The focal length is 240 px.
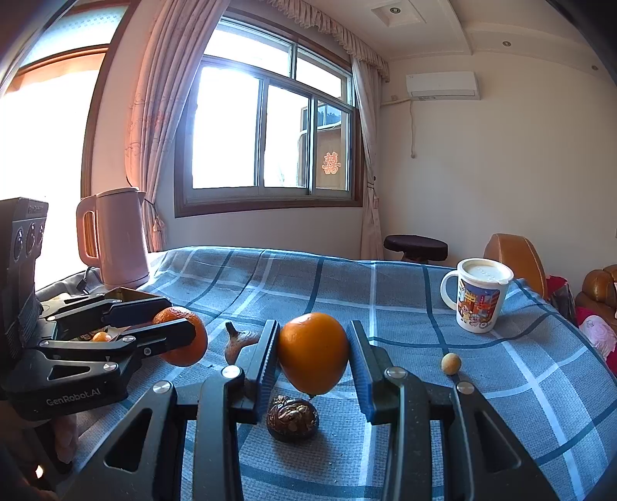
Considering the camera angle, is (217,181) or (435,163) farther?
(435,163)

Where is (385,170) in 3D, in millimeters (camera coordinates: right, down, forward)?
(834, -1075, 2431)

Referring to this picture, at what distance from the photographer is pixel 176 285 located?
449mm

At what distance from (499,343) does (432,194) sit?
228.7 cm

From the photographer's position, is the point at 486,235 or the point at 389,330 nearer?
the point at 389,330

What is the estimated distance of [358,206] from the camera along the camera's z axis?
2370mm

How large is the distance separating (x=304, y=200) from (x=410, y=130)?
1.50 metres

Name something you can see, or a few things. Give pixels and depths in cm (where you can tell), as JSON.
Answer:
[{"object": "brown pear-shaped fruit", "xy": [241, 343]}, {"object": "lid", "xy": [484, 271], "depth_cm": 30.4}, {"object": "pink kettle", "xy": [116, 239], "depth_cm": 39.7}, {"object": "walnut", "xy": [292, 418], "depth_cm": 15.3}, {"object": "small yellow fruit", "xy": [450, 363], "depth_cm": 22.0}, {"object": "stool", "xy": [415, 247], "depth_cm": 186.7}]

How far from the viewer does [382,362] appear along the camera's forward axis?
3.38 inches

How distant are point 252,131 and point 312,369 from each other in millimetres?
1717

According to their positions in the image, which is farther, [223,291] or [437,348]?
[223,291]

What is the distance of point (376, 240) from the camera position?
242.5 centimetres

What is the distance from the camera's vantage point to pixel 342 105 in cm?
194.9

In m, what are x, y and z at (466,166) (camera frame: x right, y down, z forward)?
(1.525, -0.970, 1.813)

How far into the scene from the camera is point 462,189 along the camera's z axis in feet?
6.24

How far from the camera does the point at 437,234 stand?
2193 millimetres

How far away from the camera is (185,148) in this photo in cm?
106.7

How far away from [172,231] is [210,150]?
0.56m
